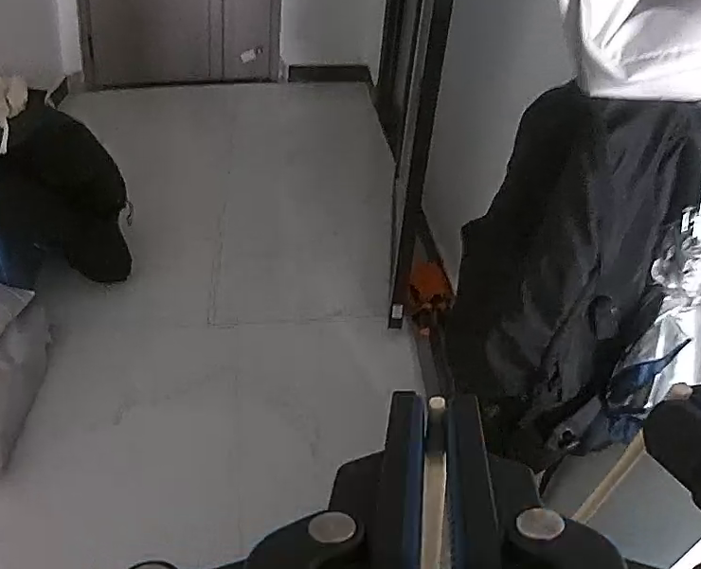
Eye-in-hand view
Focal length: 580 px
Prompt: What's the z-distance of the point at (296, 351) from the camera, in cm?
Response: Approx. 120.4cm.

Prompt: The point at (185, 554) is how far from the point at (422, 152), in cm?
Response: Approx. 77.3cm.

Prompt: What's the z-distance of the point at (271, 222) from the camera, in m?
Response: Approx. 1.558m.

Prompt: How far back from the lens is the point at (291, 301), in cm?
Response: Approx. 131.8cm.

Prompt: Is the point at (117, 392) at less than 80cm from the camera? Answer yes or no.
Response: No.

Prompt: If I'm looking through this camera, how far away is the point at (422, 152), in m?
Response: Approx. 0.973m.

